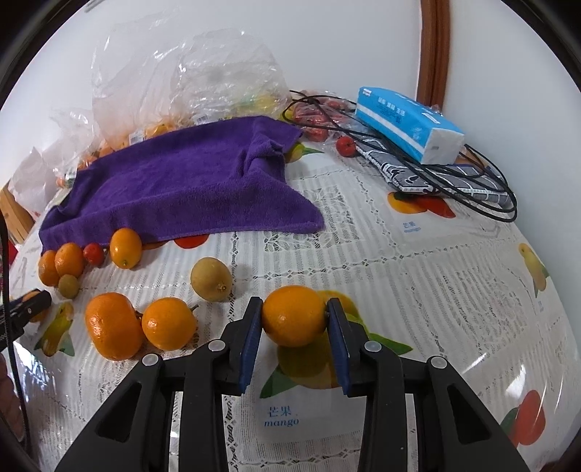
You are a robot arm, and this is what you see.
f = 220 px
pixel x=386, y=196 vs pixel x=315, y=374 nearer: Pixel x=315, y=374.
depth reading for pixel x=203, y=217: 6.7 in.
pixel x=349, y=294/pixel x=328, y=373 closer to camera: Pixel x=328, y=373.
